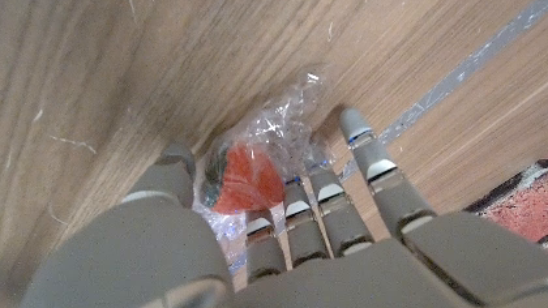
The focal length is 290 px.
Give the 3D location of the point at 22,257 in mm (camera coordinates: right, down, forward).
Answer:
(-149, 57, 165)

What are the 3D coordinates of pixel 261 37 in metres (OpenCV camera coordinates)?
(-0.005, -0.045, 0.129)

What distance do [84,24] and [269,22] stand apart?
68 mm

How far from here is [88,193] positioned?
0.151 m

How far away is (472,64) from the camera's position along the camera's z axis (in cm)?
18.5

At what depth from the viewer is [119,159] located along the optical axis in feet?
0.473

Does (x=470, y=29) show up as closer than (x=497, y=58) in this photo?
Yes

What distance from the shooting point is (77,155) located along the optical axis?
135mm

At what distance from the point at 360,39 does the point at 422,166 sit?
0.465ft

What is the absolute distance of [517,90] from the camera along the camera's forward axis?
0.218 metres

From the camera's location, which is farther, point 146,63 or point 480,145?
point 480,145

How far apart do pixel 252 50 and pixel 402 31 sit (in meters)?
0.077

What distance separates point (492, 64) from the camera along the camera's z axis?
0.624 ft

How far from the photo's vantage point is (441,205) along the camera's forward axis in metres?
0.320

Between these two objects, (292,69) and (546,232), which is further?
(546,232)

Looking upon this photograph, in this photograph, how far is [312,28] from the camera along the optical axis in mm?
134

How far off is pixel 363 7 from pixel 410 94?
69mm

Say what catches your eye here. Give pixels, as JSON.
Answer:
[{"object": "plastic wrap", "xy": [274, 142]}]
